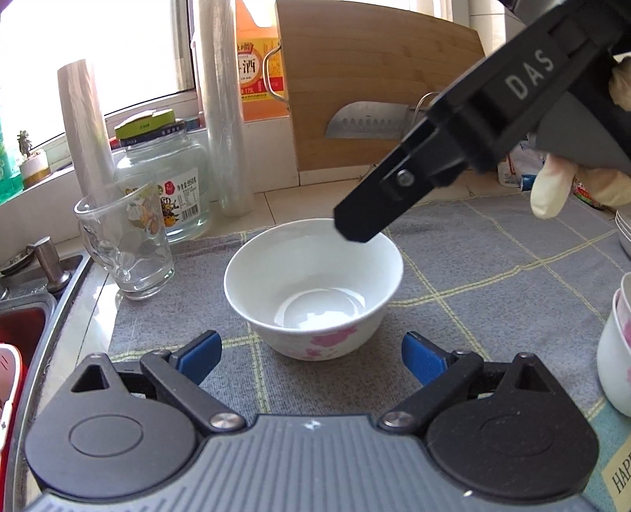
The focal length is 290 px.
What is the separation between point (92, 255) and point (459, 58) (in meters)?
0.554

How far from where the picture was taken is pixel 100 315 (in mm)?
220

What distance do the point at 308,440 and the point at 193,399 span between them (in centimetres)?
3.6

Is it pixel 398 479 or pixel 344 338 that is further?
pixel 344 338

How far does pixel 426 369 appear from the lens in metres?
0.107

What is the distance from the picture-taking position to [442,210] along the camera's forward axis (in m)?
0.344

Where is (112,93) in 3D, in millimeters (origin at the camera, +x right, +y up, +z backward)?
(-371, 319, -383)

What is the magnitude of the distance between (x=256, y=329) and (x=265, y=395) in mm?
46

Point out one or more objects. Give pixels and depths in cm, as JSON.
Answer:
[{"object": "white bowl", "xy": [314, 288], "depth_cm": 23.2}, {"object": "grey cloth", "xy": [493, 276], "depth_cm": 23.7}]

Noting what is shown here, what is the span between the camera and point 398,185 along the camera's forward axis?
9.0cm

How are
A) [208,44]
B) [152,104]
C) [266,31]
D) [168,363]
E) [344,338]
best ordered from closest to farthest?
[168,363]
[344,338]
[208,44]
[266,31]
[152,104]

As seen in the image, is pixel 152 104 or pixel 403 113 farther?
pixel 152 104

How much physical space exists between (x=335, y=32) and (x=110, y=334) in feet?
1.388

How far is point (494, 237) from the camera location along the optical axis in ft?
0.955

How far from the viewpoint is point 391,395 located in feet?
0.507

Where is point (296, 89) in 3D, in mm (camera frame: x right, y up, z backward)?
(-18, 205, -300)

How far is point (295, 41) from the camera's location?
0.286 m

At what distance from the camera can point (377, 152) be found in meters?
0.338
